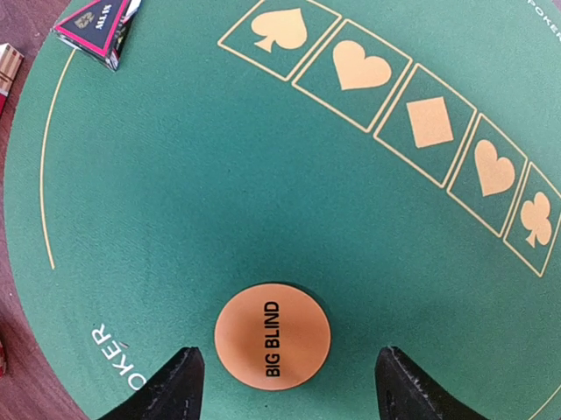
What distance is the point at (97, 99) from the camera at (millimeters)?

128 mm.

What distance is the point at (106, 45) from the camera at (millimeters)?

121 mm.

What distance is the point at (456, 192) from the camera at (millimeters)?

130 mm.

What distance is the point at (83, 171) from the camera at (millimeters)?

124 mm.

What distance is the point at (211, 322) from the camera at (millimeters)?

119 mm.

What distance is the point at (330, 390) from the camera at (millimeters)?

118 mm.

